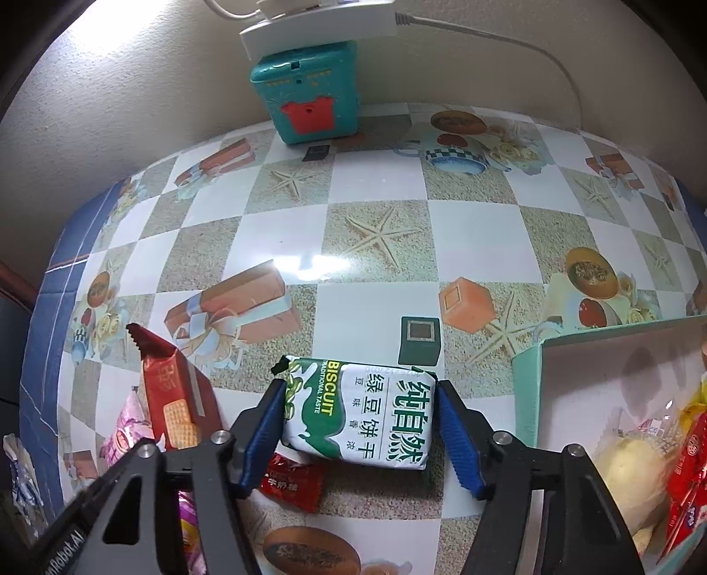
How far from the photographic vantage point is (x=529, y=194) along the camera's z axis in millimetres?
154

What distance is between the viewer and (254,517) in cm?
10.4

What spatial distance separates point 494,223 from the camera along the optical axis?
0.148 metres

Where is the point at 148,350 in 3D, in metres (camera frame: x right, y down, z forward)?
(-0.098, 0.018, 0.098)

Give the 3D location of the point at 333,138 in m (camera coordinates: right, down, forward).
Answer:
(-0.021, -0.148, 0.198)

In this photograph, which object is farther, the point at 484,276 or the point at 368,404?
the point at 484,276

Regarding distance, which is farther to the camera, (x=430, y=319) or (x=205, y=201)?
(x=205, y=201)

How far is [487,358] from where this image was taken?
121mm

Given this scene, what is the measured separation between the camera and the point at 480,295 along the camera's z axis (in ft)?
0.436

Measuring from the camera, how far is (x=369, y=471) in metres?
0.110

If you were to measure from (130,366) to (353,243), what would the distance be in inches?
7.17

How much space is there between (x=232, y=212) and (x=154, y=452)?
0.560 feet

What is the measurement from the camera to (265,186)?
7.25 inches

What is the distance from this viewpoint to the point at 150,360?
3.85 inches

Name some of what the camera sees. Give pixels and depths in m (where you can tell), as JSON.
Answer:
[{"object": "green-and-white plastic biscuit packet", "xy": [363, 419], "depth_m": 0.097}, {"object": "small red sweet wrapper", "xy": [293, 484], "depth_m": 0.102}, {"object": "pale green open cardboard box", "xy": [525, 389], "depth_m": 0.096}, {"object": "white power strip", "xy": [318, 26]}]

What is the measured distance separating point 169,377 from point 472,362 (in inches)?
5.52

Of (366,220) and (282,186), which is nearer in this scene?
(366,220)

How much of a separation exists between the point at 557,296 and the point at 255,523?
0.685 feet
